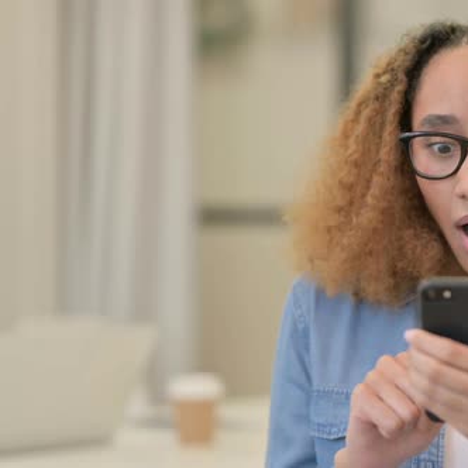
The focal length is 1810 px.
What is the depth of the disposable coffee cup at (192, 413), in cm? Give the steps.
Opposite edges: (195, 372), (195, 445)
Real size: about 9.5 cm
Apparent size = 445 - 372 = 73 px
Depth = focal length * real size / apparent size = 1810 * 9.5 / 73 = 235.5 cm
